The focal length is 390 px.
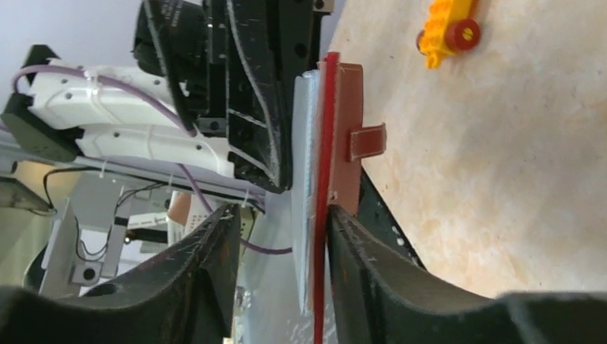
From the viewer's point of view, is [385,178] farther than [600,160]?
Yes

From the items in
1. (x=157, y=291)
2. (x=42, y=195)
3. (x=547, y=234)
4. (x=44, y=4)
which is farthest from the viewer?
(x=42, y=195)

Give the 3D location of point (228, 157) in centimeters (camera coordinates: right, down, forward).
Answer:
(-9.4, -1.8, 49.3)

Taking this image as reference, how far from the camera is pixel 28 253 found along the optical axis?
3.925m

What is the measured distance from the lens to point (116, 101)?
0.383 m

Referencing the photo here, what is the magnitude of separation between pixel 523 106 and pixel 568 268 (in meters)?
0.115

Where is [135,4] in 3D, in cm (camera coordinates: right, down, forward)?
(-30.1, -30.0, 67.9)

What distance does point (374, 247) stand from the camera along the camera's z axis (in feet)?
0.331

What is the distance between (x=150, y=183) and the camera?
847mm

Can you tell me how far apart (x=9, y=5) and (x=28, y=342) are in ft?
2.738

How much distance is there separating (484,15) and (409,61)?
11.0 centimetres

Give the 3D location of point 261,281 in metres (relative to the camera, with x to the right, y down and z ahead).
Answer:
(-0.087, 0.225, 0.816)

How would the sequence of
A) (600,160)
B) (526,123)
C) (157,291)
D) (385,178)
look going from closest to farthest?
(157,291) → (600,160) → (526,123) → (385,178)

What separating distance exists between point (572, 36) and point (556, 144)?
72 mm

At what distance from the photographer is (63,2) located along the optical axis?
0.657m

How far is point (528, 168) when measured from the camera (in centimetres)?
27.0

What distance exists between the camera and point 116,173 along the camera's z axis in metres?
0.821

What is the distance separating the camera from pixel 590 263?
0.727 feet

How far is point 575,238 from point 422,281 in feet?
0.663

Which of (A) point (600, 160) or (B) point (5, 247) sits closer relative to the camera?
(A) point (600, 160)

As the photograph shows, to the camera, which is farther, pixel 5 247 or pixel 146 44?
pixel 5 247

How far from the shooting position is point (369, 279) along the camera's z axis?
0.267ft

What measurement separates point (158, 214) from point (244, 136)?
1.261m
